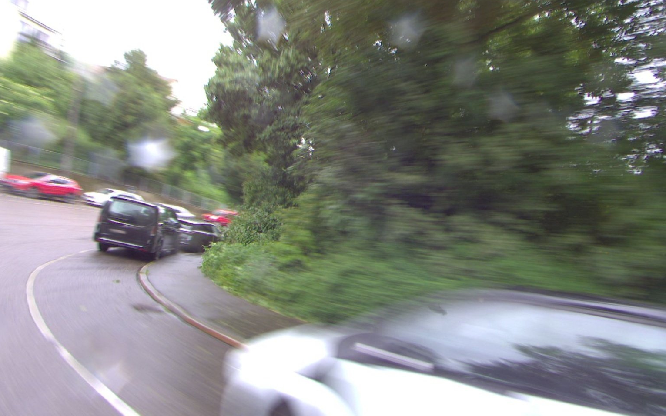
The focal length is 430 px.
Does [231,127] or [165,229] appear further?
[231,127]

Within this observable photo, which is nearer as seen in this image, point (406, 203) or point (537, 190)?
point (537, 190)

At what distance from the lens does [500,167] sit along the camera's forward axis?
6372 millimetres

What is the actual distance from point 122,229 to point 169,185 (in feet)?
101

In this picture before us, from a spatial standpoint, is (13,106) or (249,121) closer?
(249,121)

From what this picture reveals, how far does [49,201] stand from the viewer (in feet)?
93.4

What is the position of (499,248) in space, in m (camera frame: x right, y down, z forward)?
(2.43, 0.57, 6.12)

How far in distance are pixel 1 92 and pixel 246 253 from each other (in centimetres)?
2718

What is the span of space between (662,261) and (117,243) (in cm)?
1429

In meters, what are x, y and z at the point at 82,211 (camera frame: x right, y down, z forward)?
(-15.26, 0.24, 27.18)

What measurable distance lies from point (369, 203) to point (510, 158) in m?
3.33

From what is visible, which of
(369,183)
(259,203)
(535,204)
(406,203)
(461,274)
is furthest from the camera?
(259,203)

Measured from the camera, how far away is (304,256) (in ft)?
34.4

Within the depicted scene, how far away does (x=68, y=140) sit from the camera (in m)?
33.8

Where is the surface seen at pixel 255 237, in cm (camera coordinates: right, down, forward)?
(-281, 103, 1570)

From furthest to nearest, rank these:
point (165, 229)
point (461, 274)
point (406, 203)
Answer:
point (165, 229) → point (406, 203) → point (461, 274)

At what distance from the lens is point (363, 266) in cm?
698

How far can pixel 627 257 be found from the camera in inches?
229

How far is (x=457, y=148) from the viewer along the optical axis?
6.73 metres

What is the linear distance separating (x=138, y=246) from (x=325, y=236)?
24.7 ft

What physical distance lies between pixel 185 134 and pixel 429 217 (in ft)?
133

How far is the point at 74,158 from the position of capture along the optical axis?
120 feet

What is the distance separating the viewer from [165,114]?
41483mm
